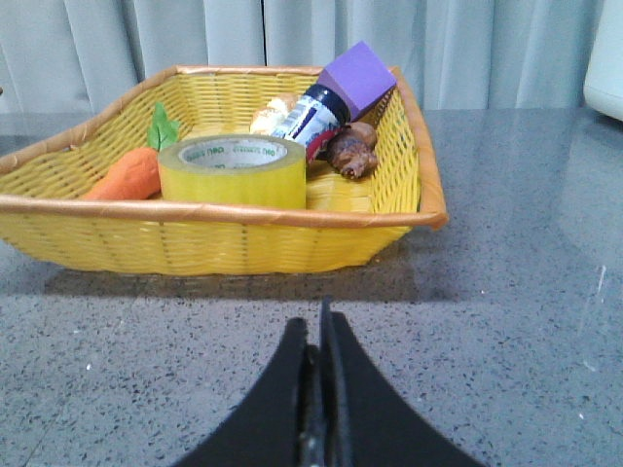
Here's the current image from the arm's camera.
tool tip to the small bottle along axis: 0.339 m.
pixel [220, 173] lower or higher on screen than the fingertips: Higher.
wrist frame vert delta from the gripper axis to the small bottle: Up: 0.009 m.
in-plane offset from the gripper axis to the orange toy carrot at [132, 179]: Left: 0.142 m and down: 0.029 m.
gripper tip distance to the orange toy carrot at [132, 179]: 0.300 m.
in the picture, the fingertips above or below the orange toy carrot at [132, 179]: Below.
